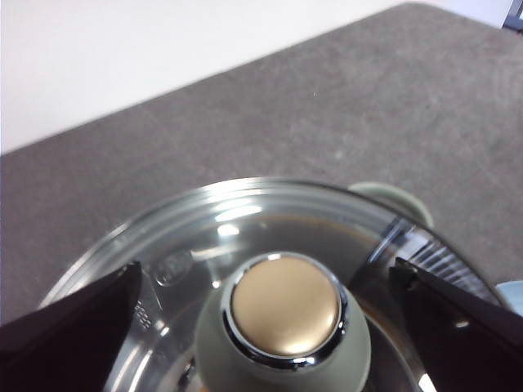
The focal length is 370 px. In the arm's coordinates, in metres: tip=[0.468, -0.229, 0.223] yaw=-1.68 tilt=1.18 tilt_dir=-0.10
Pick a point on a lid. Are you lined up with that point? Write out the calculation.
Lid: pixel (193, 240)
Spot straight below the gripper: (268, 295)
Offset right in the picture: about -0.048 m
Offset up in the picture: about 0.071 m
Picture right, in the arm's axes = (cos(yaw), sin(yaw)) = (cos(-1.68), sin(-1.68)) = (-0.109, -0.994)
Picture up, in the arm's axes = (-sin(yaw), cos(yaw)) = (0.994, -0.109)
Move = offset right * picture right + offset up * picture up = -0.048 * (-0.109, -0.994) + 0.071 * (0.994, -0.109) = (0.076, 0.040) m
Target = tip + move = (0.468, -0.229) + (0.076, 0.040) = (0.544, -0.189) m
Distance to move = sqrt(0.076^2 + 0.040^2) = 0.086 m
Lined up (within 0.02 m)? 0.086 >= 0.02, so no
